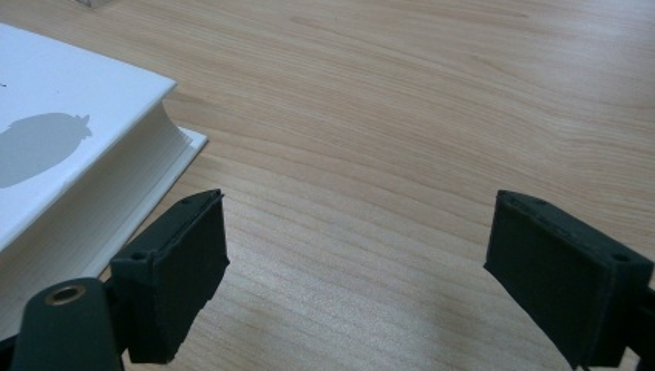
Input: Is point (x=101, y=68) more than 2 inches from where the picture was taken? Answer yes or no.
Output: yes
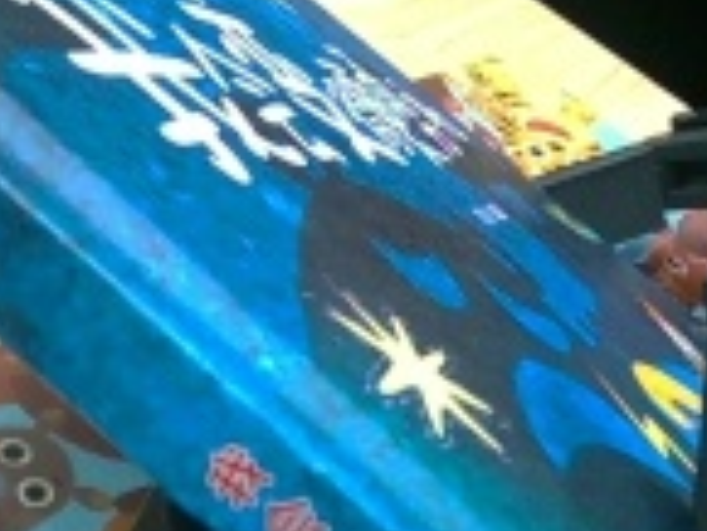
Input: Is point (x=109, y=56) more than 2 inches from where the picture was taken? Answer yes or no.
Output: yes
